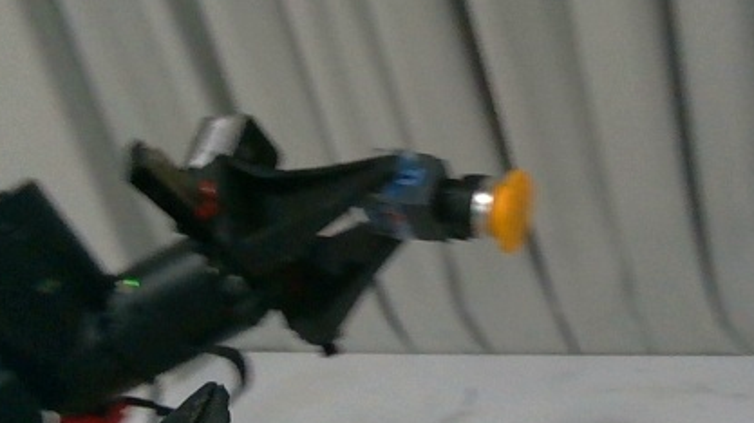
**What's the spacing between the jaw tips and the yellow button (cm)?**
23.1 cm

